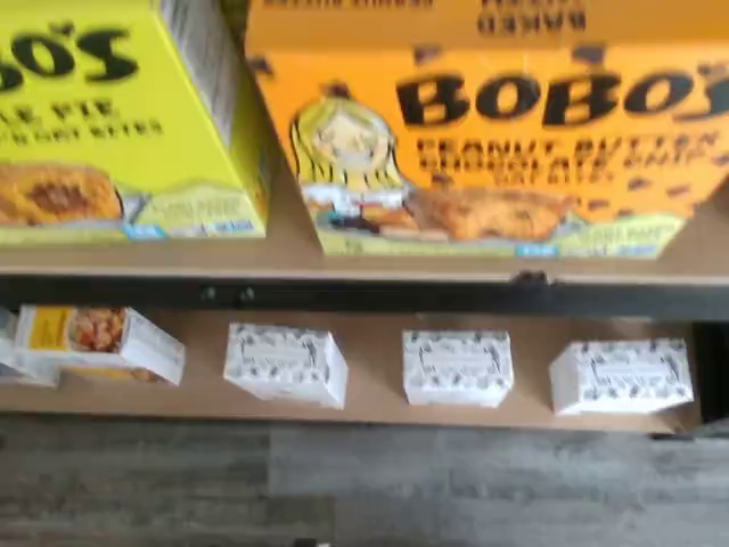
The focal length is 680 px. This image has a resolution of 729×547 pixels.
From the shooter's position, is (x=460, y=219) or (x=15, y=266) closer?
(x=460, y=219)

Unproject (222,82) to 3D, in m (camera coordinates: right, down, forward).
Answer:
(-0.057, -0.076, 0.259)

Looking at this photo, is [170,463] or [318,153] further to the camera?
[170,463]

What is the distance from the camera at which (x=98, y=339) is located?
32.26 inches

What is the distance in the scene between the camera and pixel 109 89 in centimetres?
22.6

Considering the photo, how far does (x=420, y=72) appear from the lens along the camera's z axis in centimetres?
19.0

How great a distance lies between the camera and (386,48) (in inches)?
7.25

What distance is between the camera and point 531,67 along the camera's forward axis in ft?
0.611

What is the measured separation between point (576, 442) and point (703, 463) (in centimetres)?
17.1

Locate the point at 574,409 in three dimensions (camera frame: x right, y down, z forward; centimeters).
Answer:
(24.6, 15.2, 84.6)

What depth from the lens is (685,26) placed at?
0.586ft

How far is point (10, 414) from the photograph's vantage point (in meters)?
1.081

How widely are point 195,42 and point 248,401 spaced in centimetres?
80.0

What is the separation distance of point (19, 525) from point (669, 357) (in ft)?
3.064

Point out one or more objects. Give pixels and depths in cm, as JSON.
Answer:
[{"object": "green box", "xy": [125, 125], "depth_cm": 24.5}, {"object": "orange box", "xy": [500, 149], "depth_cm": 22.3}]

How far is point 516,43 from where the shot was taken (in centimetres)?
18.2

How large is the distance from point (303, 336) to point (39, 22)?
62.7cm

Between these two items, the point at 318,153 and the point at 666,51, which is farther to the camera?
the point at 318,153
